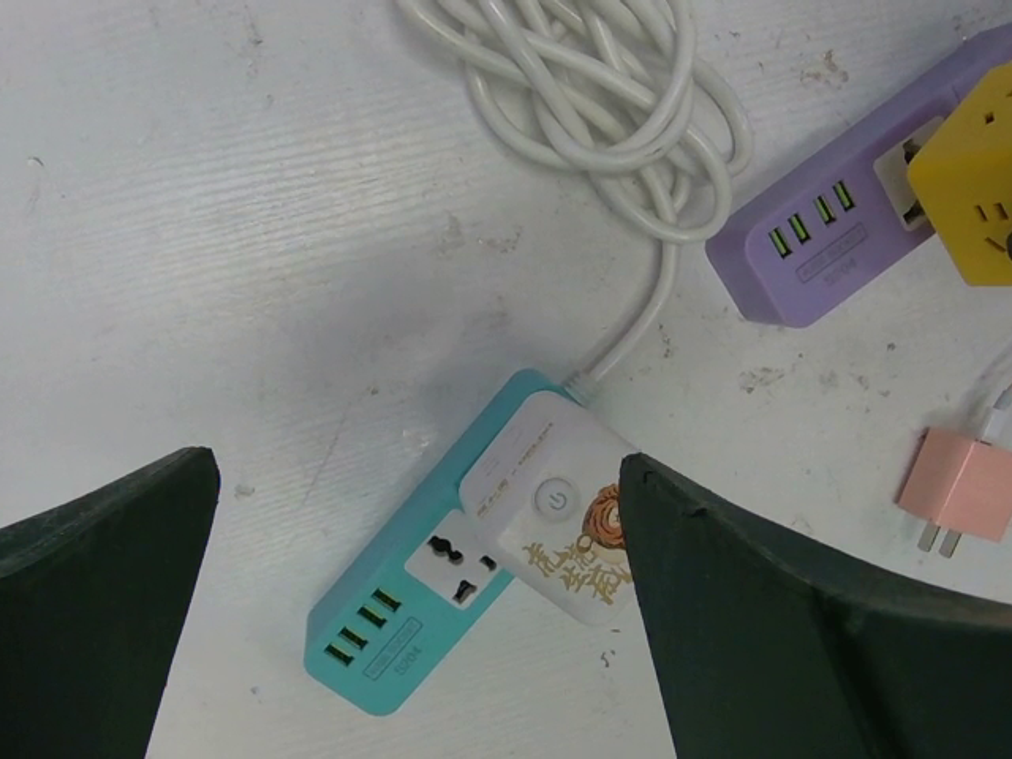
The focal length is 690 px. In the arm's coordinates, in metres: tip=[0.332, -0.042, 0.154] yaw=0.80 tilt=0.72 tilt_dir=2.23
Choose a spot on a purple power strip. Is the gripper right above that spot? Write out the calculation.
Purple power strip: pixel (830, 225)
Where the gripper would land: (389, 366)
Gap right in the image ≈ 0.175 m
Gap up in the image ≈ 0.060 m
Image right, in the arm's axes = (cos(yaw), sin(yaw)) = (cos(0.80), sin(0.80)) = (0.697, 0.717)
Image up, in the arm's axes = (-sin(yaw), cos(yaw)) = (-0.717, 0.697)
Move = gap right × image right + gap up × image up = 0.175 × (0.697, 0.717) + 0.060 × (-0.717, 0.697) = (0.079, 0.167) m
Target = tip + move = (0.332, -0.042) + (0.079, 0.167) = (0.411, 0.125) m
Length of the move = √(0.079² + 0.167²) = 0.185 m
Lined up (within 0.02 m)? 0.185 ≥ 0.02, so no
